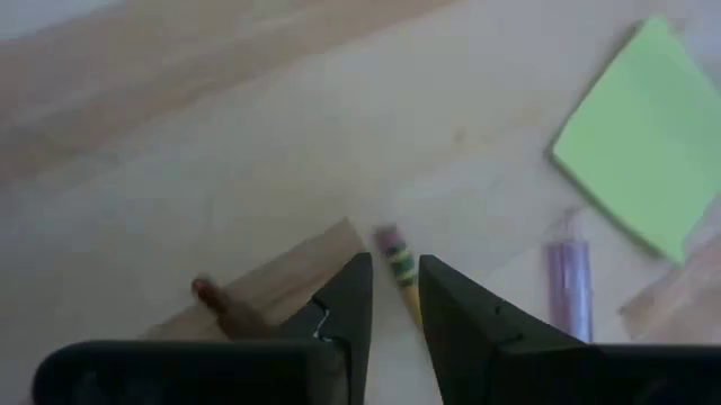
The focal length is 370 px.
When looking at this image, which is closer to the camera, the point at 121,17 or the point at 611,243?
the point at 121,17

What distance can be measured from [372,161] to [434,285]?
5.4cm

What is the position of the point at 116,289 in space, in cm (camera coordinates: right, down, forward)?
(-7.3, 2.5, 10.7)

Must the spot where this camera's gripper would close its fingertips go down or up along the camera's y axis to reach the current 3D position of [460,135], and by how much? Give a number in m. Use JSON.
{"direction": "up", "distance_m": 0.044}

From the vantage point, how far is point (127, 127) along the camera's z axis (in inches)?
4.29

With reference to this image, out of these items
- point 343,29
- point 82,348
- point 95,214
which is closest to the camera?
point 82,348

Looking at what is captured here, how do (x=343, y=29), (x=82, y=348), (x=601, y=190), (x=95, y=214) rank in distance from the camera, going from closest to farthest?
(x=82, y=348) → (x=95, y=214) → (x=343, y=29) → (x=601, y=190)

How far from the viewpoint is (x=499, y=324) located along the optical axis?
0.065 meters

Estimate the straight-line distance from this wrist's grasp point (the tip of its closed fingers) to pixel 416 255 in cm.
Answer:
2.3

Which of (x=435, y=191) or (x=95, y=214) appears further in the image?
(x=435, y=191)

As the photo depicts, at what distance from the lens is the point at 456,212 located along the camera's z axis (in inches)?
5.30

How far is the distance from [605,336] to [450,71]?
0.125 metres

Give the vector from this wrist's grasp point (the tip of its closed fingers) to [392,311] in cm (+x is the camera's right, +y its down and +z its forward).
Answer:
(0.0, 1.8, 1.8)

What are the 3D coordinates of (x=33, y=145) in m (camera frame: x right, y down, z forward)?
(-0.094, -0.017, 0.103)

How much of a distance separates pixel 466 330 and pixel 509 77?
11.0 cm

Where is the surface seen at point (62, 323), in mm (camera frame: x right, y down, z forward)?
(-86, 34, 103)

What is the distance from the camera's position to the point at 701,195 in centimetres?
16.1

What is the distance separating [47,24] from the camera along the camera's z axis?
0.105 metres

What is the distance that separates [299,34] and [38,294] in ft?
0.361

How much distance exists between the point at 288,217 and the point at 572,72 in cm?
12.9

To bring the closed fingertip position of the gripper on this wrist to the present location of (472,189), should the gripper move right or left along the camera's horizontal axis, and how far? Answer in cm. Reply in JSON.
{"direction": "right", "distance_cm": 3.0}

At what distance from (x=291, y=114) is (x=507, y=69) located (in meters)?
0.086

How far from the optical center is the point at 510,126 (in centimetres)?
14.1

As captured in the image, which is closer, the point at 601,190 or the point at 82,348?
the point at 82,348

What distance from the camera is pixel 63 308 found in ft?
0.340

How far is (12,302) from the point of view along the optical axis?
0.101 metres

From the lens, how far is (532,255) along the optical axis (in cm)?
14.2
